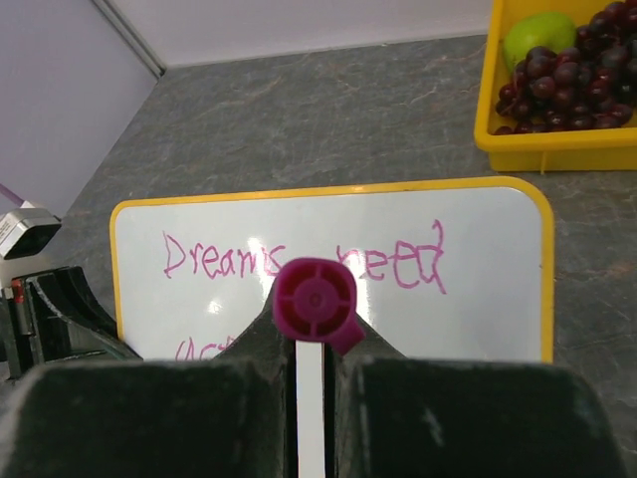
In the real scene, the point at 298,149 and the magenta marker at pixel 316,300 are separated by 20.0 inches, point to point.
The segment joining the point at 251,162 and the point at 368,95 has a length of 7.8 inches.
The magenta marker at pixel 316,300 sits 2.8 inches from the camera.
